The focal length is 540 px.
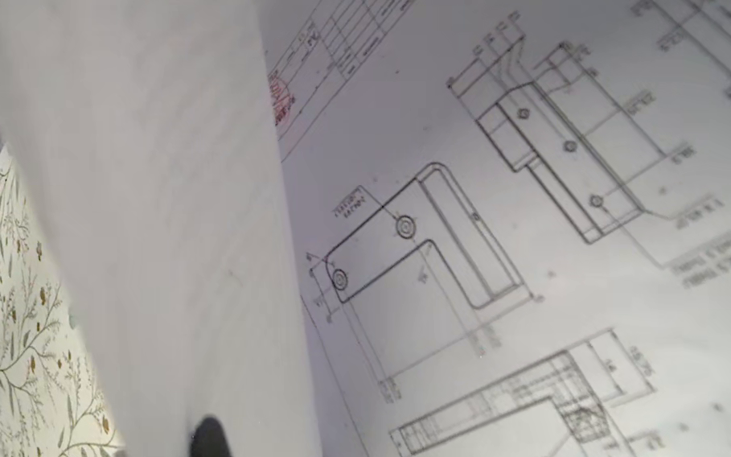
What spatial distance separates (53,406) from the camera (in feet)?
1.457

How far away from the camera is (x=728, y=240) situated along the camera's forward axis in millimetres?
147

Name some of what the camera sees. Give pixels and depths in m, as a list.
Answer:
- drawing sheet (619, 171): 0.157 m

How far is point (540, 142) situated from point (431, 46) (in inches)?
1.71

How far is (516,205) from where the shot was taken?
173 millimetres

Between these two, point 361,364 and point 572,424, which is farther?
point 361,364

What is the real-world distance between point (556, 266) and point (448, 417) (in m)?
0.058

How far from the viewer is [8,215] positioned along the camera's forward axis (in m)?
0.523

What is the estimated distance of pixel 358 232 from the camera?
209mm

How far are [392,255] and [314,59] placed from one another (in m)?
0.077

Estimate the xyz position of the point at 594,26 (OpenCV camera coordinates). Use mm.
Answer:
(55, -49, 155)

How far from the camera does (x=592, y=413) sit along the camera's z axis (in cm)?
16.8

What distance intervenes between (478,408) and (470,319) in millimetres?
24

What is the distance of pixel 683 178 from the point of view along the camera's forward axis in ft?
0.491

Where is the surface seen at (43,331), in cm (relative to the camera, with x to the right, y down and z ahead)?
(-29.1, 9.4, 45.3)

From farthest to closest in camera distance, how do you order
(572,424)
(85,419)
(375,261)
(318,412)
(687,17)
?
(85,419)
(318,412)
(375,261)
(572,424)
(687,17)

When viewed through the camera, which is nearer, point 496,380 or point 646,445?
point 646,445

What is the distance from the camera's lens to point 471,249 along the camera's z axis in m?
0.183
